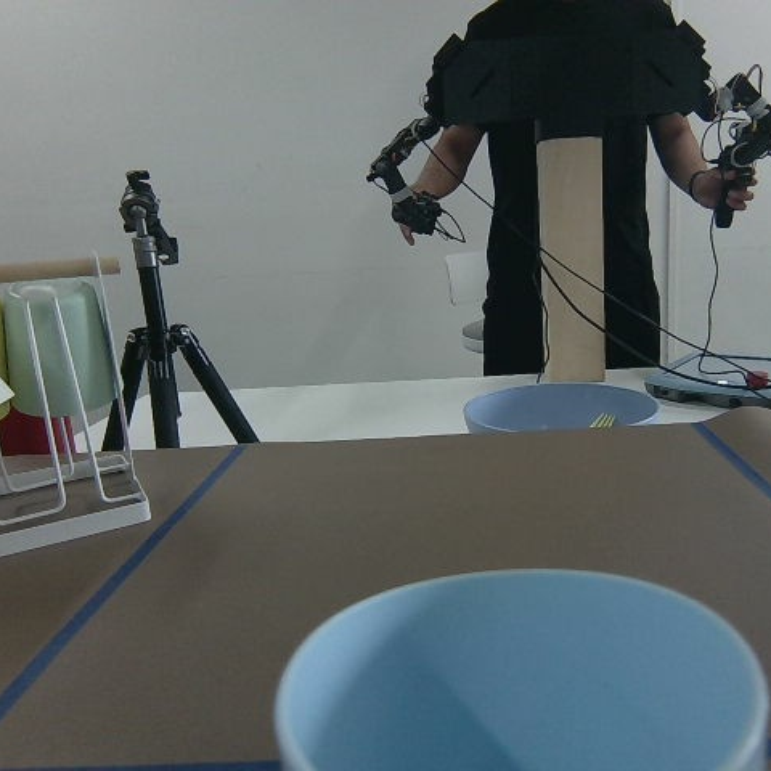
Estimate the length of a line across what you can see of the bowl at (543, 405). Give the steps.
Real size ≈ 19.5 cm
Edge pixels: (464, 410), (655, 402)
Size in pixels = √((655 - 464)² + (410 - 402)²) = 191 px
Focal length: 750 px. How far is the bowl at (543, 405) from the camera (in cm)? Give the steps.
Distance from the camera = focal length · real size / size in pixels = 750 · 19.5 / 191 = 76.6 cm
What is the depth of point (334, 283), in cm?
245.1
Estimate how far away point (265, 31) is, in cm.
226.0
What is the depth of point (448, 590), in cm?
20.8
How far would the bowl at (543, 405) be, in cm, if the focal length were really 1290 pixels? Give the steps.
Distance from the camera = focal length · real size / size in pixels = 1290 · 19.5 / 191 = 131.7 cm
